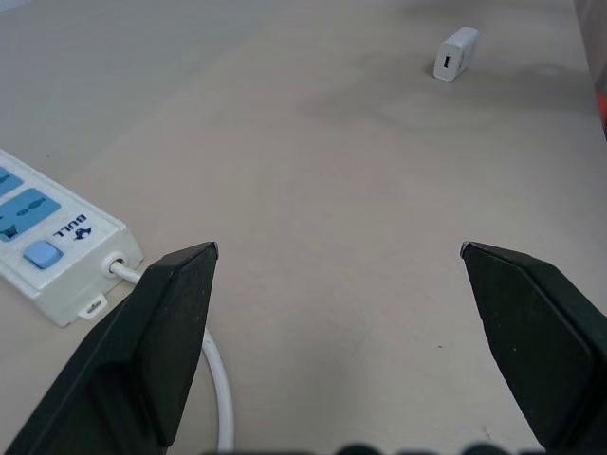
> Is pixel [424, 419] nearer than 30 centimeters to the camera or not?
Yes
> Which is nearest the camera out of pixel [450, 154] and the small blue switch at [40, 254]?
small blue switch at [40, 254]
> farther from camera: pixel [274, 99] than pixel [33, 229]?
Yes
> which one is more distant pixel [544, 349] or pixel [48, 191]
pixel [48, 191]
